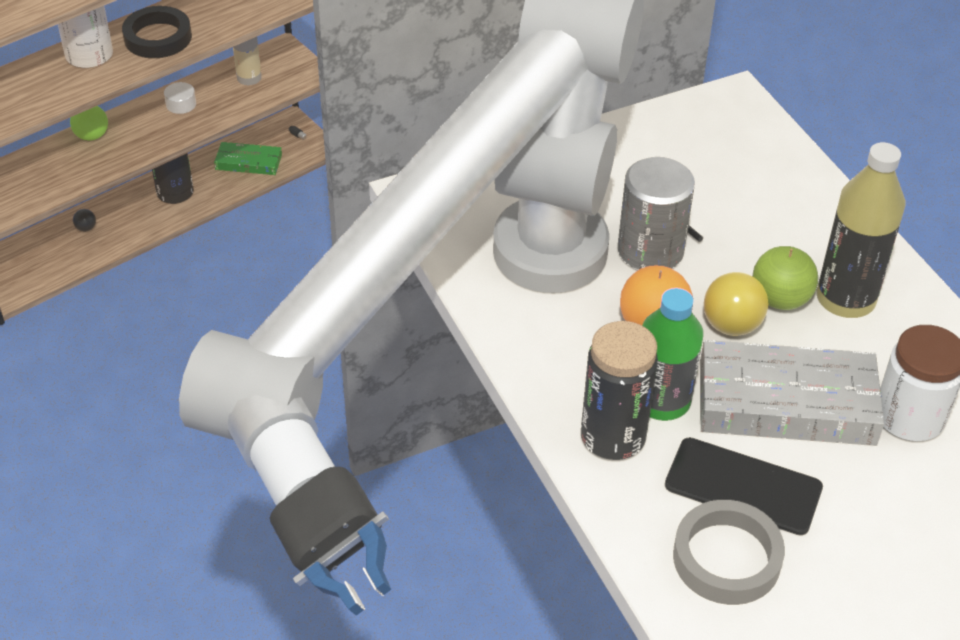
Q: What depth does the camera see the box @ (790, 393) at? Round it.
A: 1.5 m
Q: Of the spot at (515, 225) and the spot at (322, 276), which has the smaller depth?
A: the spot at (322, 276)
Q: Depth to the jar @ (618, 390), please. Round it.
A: 1.4 m
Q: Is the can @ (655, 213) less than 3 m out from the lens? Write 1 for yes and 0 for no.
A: 1
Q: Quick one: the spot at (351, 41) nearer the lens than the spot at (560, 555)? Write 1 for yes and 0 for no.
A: 1
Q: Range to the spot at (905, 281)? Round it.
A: 1.7 m
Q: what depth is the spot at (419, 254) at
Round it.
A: 1.5 m
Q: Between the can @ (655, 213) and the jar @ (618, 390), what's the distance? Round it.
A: 0.3 m
